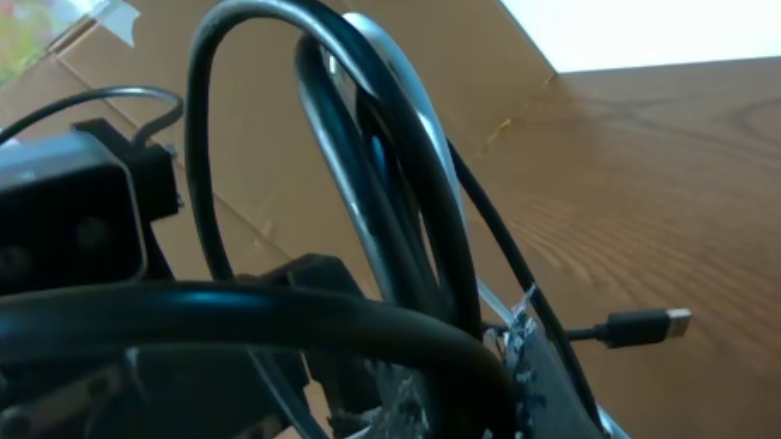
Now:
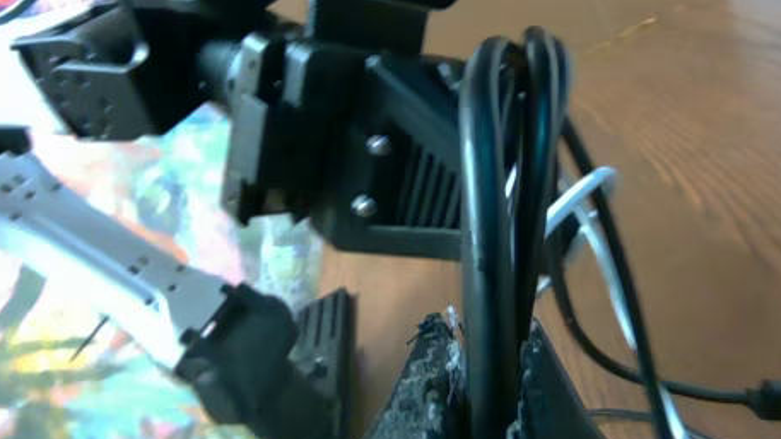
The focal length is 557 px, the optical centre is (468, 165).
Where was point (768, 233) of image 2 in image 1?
[645, 283]
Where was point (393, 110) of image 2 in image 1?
moved
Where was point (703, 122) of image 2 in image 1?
[571, 200]
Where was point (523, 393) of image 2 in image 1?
on the gripper
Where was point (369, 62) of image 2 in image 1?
moved
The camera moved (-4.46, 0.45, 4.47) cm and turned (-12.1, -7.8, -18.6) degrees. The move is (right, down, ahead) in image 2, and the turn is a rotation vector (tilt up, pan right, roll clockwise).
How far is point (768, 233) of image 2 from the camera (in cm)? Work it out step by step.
Same point in image 1: (645, 283)
Lens distortion: small
Corrected for the turn = (645, 283) rotated by (12.1, 7.8, 18.6) degrees = (694, 231)
Parallax in x = 694 - 768 = -74 px
Pixels from centre = 694 - 468 = 226 px
Depth = (focal length · move right - pixels from centre · move ahead) / parallax = (557 · (-4.46) - 226 · 4.47) / (-74) = (-2484.22 - 1010.22) / (-74) = -3494.44 / (-74) = 47.2 cm
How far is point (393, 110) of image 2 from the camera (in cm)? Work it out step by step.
Same point in image 1: it moved, so can't triangulate
Depth ≈ 16.8 cm
